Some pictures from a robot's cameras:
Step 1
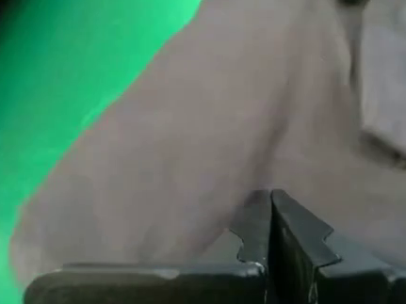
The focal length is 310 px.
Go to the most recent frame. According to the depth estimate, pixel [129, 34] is 253 millimeters from the camera.
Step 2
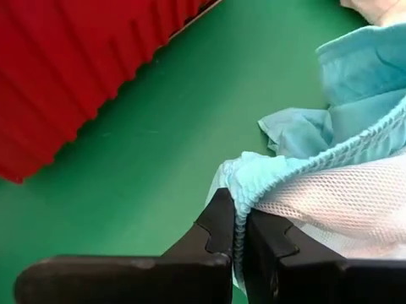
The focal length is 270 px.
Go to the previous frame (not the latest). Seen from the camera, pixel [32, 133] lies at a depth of 243 millimeters.
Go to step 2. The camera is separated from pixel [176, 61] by 369 millimeters.
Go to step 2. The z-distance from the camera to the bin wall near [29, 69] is 199 millimeters.
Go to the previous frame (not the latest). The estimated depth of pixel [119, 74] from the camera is 239 millimeters.
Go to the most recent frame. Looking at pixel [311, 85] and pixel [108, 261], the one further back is pixel [311, 85].
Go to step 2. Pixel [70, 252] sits 264 millimeters from the camera.
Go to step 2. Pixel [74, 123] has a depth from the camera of 278 millimeters.
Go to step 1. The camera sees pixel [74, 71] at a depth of 255 millimeters.
